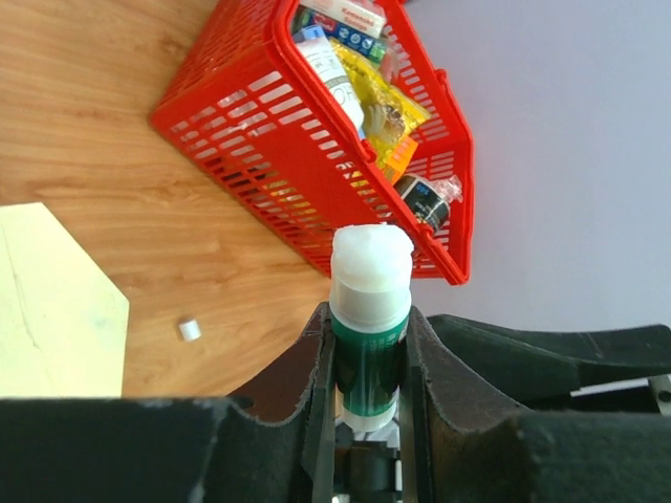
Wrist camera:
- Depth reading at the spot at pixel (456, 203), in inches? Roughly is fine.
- Around 29 inches.
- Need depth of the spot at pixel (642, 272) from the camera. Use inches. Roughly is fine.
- Around 27 inches.
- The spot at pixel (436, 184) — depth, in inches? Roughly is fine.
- Around 27 inches.
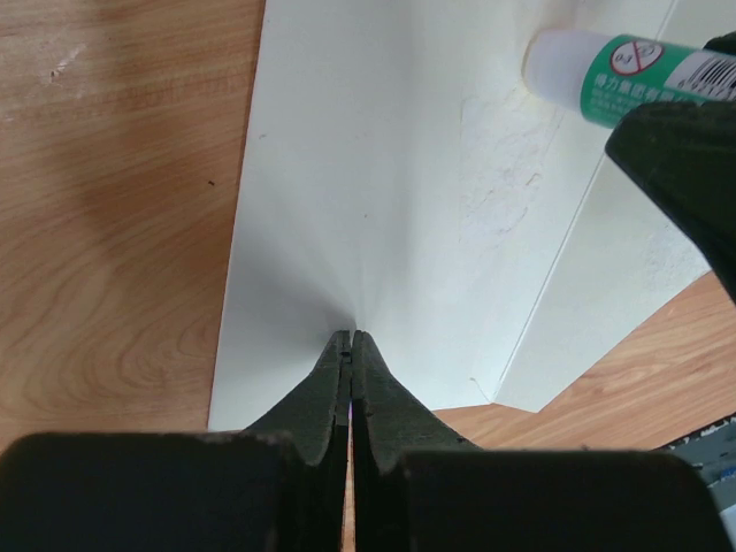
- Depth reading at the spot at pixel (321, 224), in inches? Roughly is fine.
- Around 5 inches.
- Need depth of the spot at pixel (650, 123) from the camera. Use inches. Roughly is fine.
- Around 4 inches.
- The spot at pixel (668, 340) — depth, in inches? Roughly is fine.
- Around 9 inches.
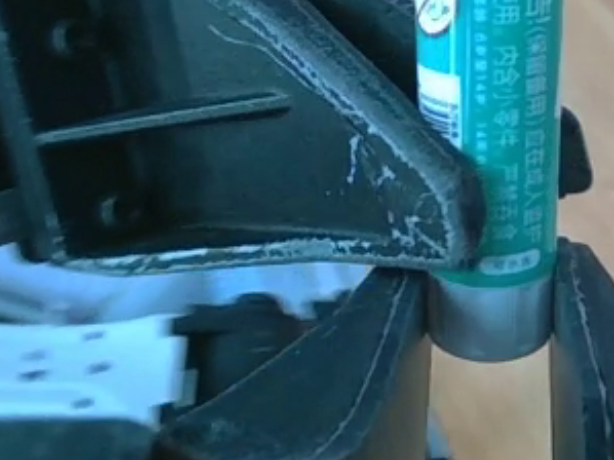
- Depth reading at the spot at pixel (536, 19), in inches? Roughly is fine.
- Around 4 inches.
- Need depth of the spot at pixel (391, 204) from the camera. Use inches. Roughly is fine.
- Around 5 inches.
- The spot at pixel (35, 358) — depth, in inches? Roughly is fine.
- Around 18 inches.
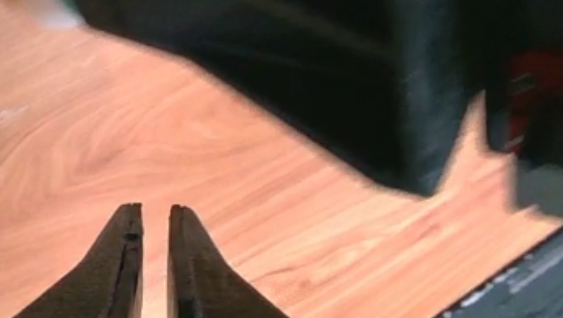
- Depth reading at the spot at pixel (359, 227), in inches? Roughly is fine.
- Around 12 inches.
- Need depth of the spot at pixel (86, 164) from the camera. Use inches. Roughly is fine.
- Around 8 inches.
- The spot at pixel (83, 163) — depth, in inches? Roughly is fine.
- Around 8 inches.
